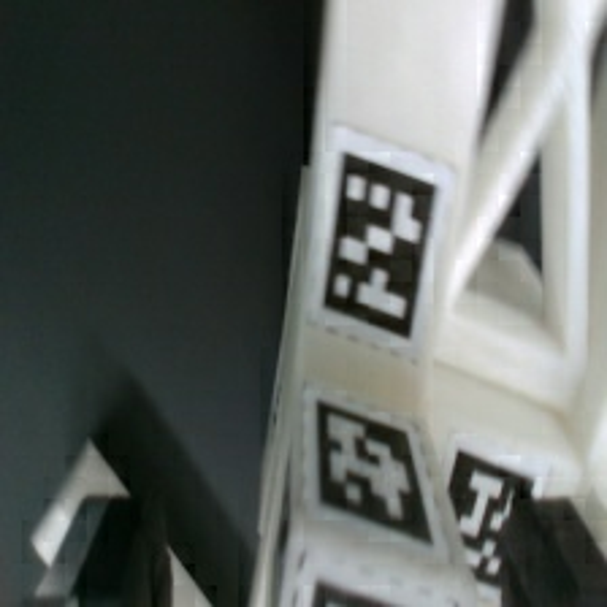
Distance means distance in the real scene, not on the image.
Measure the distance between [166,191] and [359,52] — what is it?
0.130 m

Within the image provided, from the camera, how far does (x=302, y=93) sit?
0.180 m

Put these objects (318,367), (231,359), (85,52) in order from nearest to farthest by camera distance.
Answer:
(318,367), (85,52), (231,359)

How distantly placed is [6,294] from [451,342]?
0.659 feet

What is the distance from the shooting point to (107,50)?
0.580ft

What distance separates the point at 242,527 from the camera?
231mm

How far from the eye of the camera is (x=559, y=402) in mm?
108

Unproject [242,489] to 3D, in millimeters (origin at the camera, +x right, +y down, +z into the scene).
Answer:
(-34, 57, 226)

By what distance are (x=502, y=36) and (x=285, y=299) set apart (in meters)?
0.111

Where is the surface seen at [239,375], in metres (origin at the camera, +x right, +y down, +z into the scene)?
(-0.034, 0.021, 0.211)

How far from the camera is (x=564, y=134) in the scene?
98 millimetres

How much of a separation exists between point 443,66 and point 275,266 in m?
0.124

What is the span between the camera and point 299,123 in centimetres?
18.3

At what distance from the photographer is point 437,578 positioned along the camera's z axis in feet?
0.231

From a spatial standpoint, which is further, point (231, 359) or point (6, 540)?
point (6, 540)

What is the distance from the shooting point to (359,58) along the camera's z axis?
3.23 inches

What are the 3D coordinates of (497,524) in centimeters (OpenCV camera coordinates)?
(4.7, 3.2, 10.7)

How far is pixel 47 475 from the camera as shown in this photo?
0.733ft

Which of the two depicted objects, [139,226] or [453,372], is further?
[139,226]

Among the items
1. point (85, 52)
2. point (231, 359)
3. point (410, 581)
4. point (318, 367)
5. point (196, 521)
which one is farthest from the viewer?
point (196, 521)

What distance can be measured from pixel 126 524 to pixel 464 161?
75mm

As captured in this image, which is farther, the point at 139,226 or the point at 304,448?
the point at 139,226

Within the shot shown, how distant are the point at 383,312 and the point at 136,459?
17.1 cm
